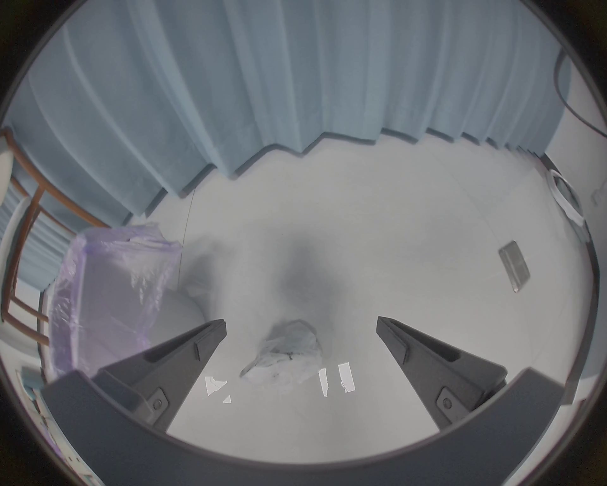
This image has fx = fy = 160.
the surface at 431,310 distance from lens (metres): 0.23
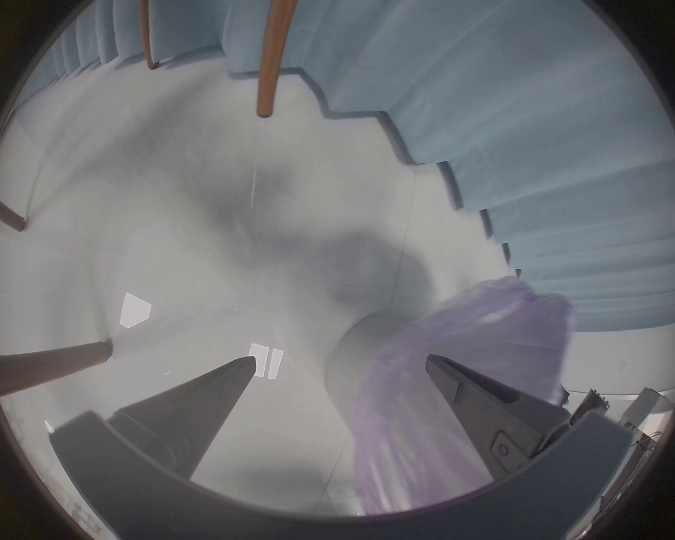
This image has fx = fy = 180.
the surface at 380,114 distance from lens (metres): 0.34
